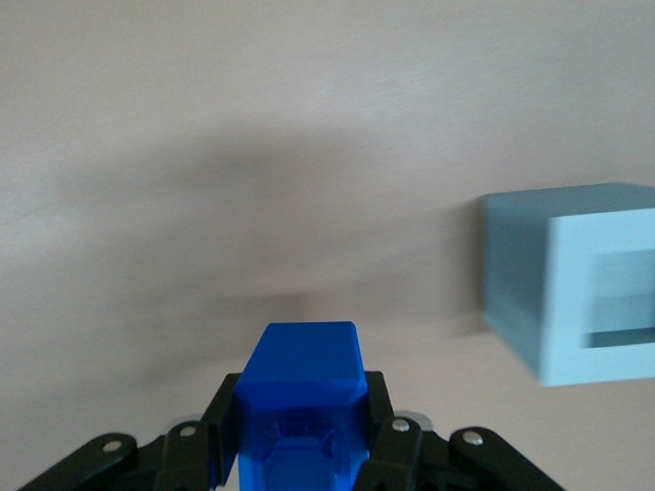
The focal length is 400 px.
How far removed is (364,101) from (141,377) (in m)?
0.25

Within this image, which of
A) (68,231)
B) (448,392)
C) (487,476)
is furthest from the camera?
(448,392)

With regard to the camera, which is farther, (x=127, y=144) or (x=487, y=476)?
(x=127, y=144)

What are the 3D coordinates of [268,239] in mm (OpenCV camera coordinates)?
(-42, -4, 264)

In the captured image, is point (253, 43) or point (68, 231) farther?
point (68, 231)

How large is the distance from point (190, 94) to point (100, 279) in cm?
13.9

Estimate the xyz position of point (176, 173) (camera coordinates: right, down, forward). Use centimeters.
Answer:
(-10.0, -4.7, 25.2)

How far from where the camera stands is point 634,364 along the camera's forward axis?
0.20 m

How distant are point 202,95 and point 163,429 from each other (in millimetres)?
244

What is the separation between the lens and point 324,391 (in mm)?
138

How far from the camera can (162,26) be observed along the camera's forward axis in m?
0.23

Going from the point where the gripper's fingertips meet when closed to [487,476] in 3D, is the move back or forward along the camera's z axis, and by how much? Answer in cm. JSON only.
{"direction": "back", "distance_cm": 6.9}

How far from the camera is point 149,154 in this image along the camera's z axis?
0.25 metres

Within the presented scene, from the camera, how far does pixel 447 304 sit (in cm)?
27.7

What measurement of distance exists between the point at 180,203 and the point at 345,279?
120 mm

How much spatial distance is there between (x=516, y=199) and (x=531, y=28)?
10.5 centimetres

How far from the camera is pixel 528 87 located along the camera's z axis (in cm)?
24.3

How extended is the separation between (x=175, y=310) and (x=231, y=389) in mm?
158

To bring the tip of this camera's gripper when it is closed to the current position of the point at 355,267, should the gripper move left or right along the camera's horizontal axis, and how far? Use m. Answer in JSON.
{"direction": "right", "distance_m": 0.026}

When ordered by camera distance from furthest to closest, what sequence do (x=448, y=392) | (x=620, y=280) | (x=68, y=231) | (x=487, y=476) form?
(x=448, y=392) → (x=68, y=231) → (x=620, y=280) → (x=487, y=476)

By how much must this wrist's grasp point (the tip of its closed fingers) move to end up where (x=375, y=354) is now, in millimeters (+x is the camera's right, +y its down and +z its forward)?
(41, 25, 131)

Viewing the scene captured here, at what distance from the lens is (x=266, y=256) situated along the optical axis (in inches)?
10.49

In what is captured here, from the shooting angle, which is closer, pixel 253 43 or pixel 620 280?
pixel 620 280

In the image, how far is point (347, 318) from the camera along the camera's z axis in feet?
0.91

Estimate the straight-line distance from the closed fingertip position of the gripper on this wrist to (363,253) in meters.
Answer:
0.13

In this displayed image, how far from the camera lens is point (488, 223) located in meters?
0.25

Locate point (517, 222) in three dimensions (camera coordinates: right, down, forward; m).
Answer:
(0.101, -0.013, 0.215)
